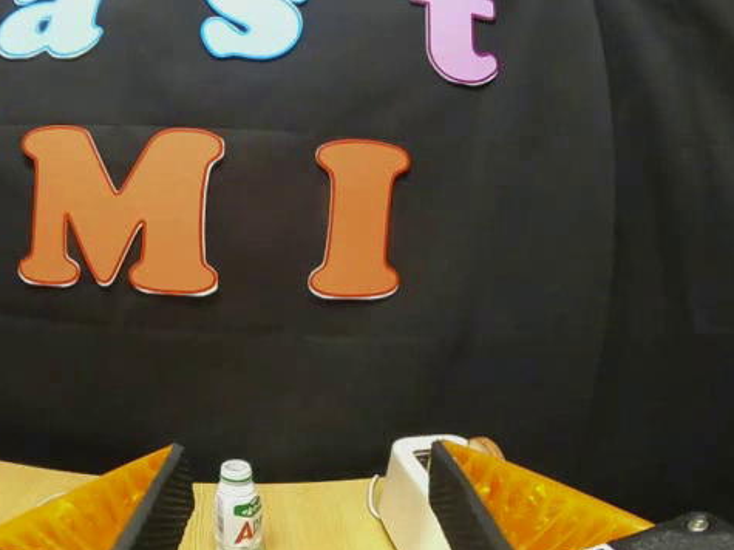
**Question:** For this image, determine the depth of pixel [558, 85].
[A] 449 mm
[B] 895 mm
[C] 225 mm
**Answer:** B

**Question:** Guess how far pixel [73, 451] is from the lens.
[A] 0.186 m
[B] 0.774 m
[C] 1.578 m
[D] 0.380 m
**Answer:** B

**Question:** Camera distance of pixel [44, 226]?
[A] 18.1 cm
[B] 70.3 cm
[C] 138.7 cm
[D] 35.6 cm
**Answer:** B

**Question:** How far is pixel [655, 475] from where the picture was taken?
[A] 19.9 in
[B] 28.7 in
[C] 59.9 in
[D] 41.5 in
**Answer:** B

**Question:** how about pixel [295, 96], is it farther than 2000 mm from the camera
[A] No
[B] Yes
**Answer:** A

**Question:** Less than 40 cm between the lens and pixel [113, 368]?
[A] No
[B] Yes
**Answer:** A

